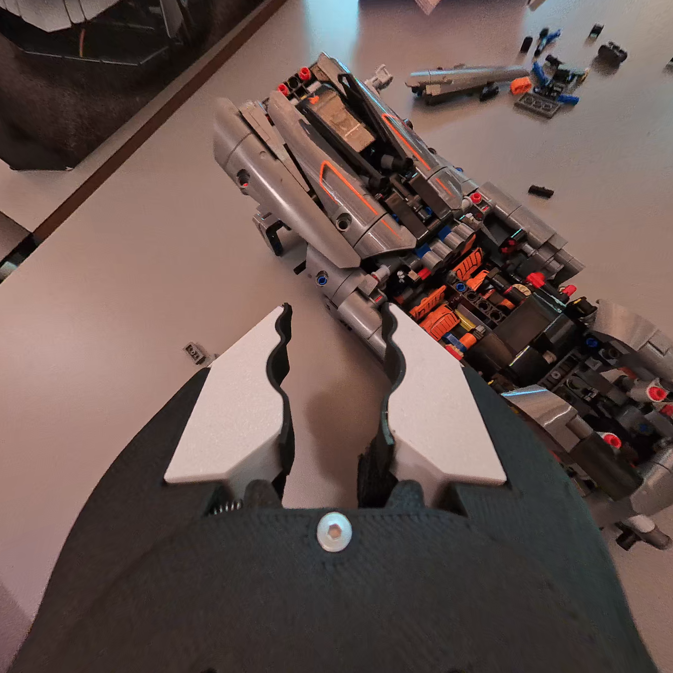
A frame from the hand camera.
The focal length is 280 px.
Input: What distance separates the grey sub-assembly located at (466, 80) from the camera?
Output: Approximately 9.6in.
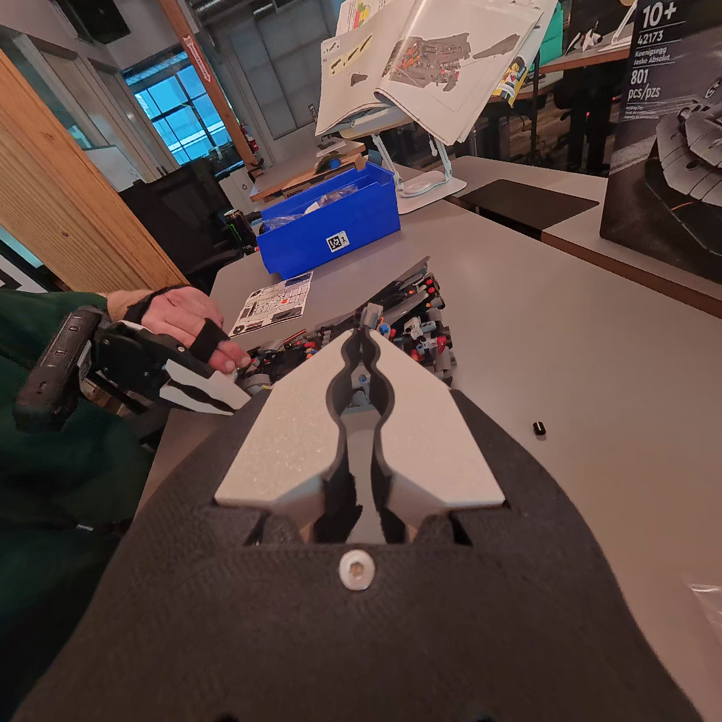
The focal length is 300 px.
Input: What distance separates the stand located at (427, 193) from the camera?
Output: Approximately 28.1in.
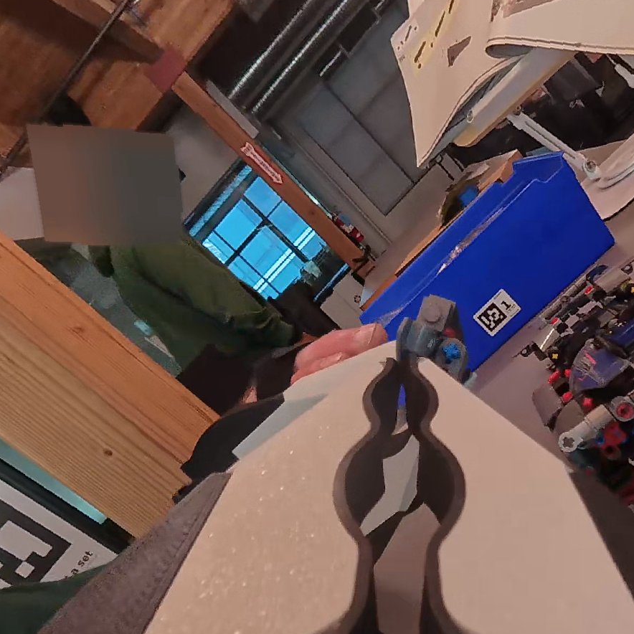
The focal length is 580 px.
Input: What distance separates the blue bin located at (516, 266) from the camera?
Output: Approximately 22.0in.
